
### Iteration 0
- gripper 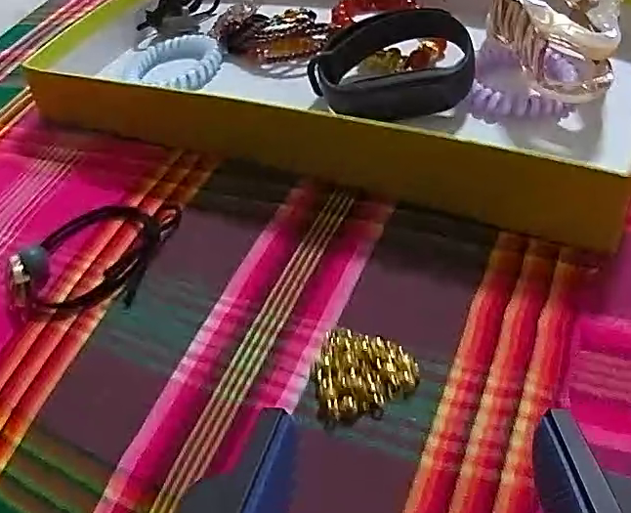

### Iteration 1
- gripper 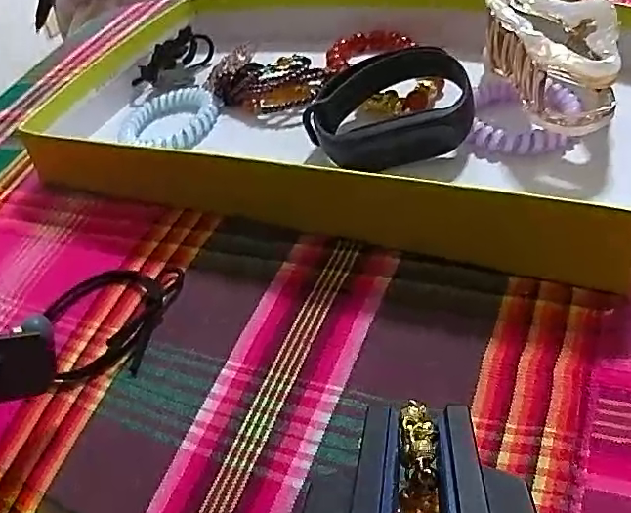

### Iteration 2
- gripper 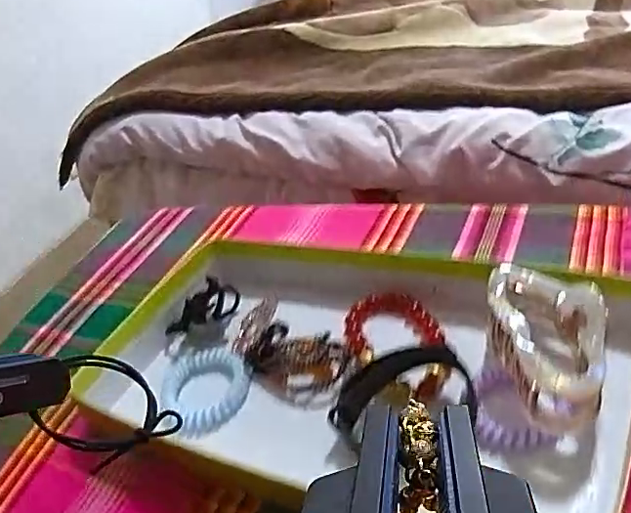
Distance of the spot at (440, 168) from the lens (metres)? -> 0.670m
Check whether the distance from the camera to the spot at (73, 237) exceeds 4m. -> nope
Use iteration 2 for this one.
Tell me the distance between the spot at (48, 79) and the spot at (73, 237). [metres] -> 0.455m
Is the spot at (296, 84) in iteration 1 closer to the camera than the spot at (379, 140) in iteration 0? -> nope
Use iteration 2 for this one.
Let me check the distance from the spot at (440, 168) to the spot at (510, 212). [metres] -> 0.277m
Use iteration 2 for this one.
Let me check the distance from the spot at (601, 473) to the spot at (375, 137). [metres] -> 0.559m
